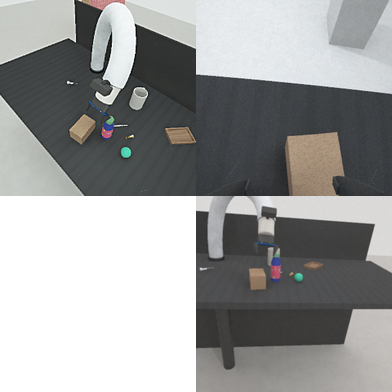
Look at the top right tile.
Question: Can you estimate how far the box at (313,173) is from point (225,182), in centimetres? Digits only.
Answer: 12.8

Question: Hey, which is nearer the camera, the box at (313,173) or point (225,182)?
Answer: box at (313,173)

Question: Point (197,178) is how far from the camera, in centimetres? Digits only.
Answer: 24.2

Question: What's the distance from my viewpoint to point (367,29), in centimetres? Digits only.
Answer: 140.0

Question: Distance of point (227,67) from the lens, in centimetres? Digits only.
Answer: 139.3

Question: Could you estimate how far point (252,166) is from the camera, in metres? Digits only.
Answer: 0.261

